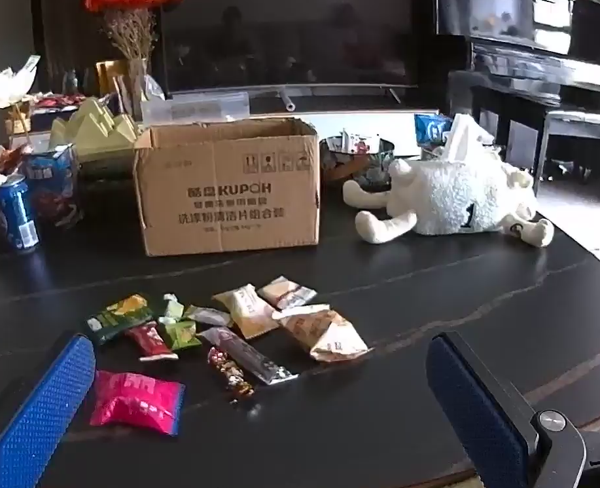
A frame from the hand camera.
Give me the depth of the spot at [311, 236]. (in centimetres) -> Approximately 54.4 cm.
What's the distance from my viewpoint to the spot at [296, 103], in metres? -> Approximately 1.718 m.
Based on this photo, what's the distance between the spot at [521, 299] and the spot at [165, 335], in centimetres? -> Approximately 41.1 cm.
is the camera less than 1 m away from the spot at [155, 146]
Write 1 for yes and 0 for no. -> 1
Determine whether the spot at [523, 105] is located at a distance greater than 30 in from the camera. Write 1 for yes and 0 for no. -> 1
